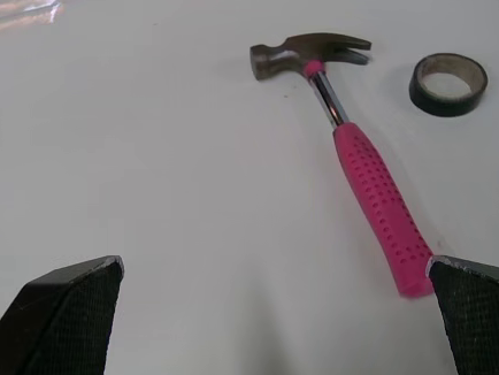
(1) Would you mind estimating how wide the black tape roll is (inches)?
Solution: 1.5 inches
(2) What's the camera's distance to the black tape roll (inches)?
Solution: 10.7 inches
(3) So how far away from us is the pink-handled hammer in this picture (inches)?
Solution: 10.8 inches
